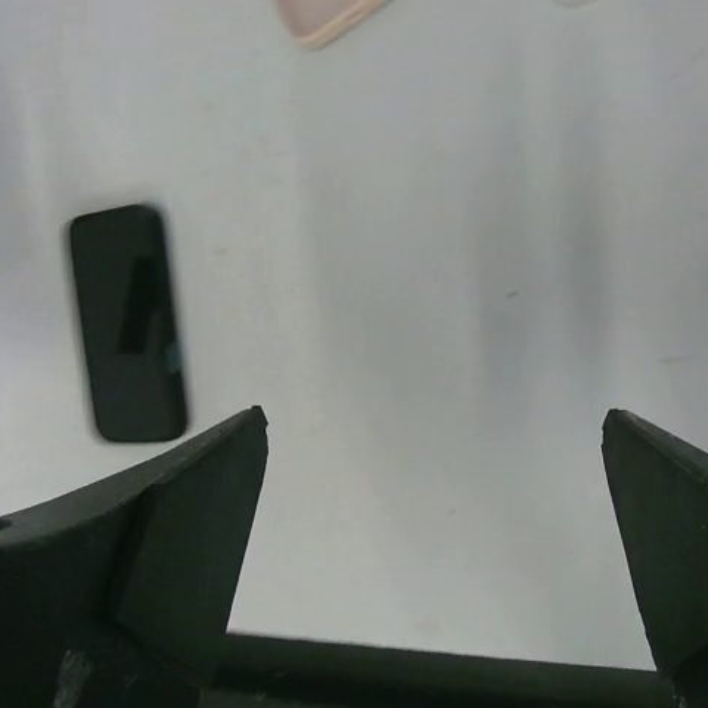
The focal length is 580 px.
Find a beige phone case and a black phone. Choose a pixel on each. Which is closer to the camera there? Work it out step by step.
Beige phone case: pixel (316, 22), depth ~ 31.8 cm
Black phone: pixel (118, 244), depth ~ 36.3 cm
Comparison: 31.8 < 36.3
Closer: beige phone case
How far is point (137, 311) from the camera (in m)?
0.364
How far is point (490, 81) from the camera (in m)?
0.293
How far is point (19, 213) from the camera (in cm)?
40.0
